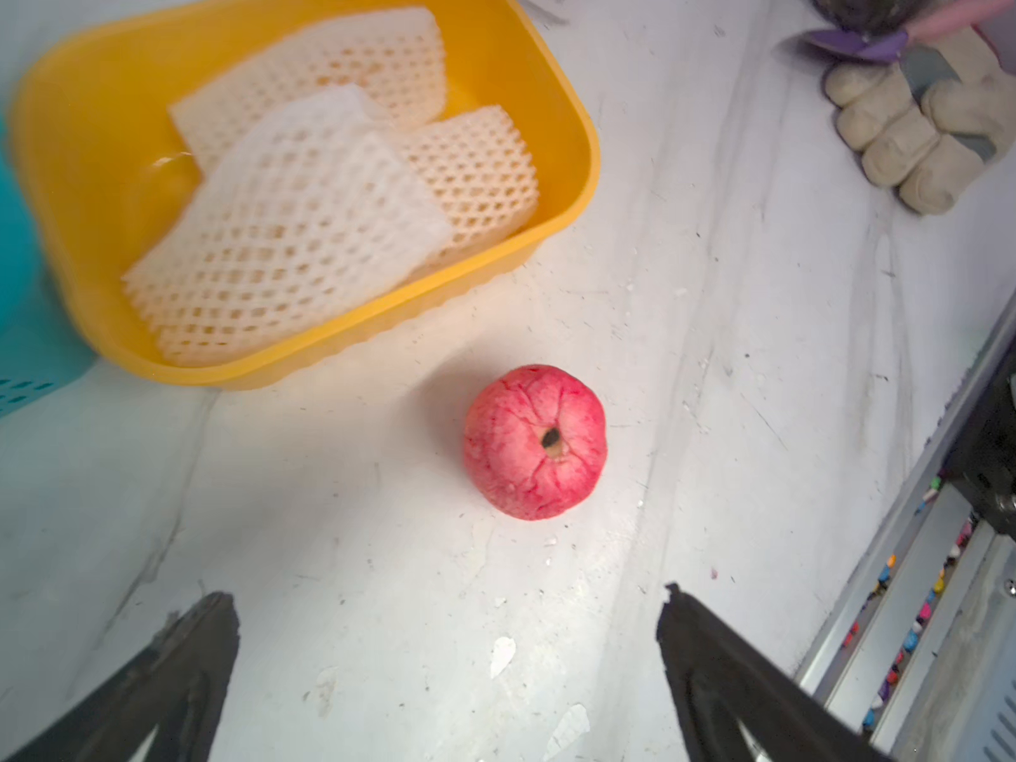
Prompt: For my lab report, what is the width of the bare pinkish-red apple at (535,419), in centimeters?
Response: Maybe 6.5 centimeters.

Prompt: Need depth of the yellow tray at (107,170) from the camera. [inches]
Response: Roughly 8.5 inches from the viewpoint.

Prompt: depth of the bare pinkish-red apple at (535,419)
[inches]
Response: Close to 7.2 inches.

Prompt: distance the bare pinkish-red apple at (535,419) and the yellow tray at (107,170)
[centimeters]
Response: About 24.2 centimeters.

